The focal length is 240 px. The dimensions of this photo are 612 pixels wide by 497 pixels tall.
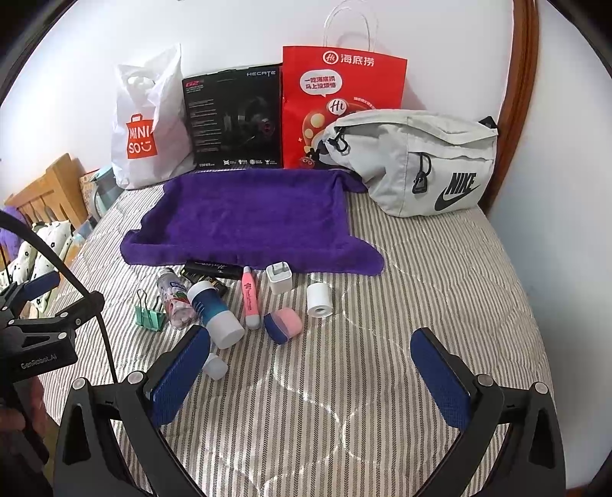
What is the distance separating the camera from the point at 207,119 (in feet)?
1.286

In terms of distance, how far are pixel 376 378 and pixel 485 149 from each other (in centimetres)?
47.1

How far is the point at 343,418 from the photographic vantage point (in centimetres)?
18.9

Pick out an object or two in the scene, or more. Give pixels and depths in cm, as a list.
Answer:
- grey Nike pouch (421, 161): 30.5 cm
- blue-and-white bottle (214, 310): 22.7 cm
- striped bed (440, 275): 30.6 cm
- pink marker (251, 298): 26.6 cm
- small white cap (214, 365): 20.6 cm
- purple towel (245, 222): 36.2 cm

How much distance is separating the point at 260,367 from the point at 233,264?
5.47 inches

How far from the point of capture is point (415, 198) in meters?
0.344

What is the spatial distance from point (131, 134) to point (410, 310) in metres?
0.610

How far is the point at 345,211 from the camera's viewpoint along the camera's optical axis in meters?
0.339

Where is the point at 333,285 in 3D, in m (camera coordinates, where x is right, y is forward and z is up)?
(0.029, 0.294, -0.031)

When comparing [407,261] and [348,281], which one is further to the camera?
[407,261]

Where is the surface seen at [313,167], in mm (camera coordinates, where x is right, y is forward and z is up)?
(4, 459, 192)

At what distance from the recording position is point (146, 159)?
383 millimetres

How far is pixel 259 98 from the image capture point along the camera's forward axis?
0.364 meters

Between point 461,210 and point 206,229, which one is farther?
point 461,210

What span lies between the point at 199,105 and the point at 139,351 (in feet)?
1.494

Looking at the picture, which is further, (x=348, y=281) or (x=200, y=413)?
(x=348, y=281)

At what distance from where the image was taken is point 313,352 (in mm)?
237

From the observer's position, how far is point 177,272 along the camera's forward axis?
0.300m
